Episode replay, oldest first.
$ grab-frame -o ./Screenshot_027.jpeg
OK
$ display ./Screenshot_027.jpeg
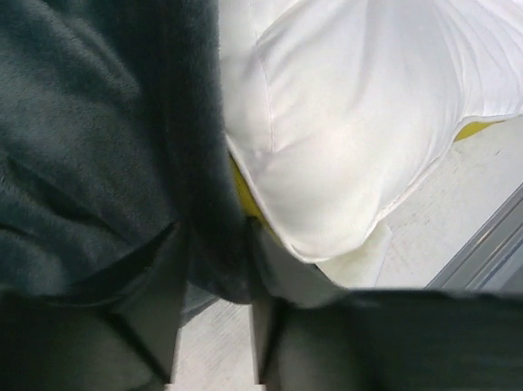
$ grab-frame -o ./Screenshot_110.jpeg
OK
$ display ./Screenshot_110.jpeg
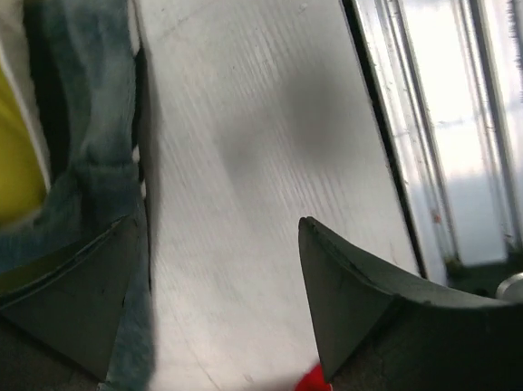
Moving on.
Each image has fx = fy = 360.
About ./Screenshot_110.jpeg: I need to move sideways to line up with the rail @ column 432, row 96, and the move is 4.0 inches right.
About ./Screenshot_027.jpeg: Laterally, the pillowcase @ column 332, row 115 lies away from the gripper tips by 1.7 inches right.
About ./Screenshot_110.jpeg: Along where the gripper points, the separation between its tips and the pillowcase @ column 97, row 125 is 3.0 inches.
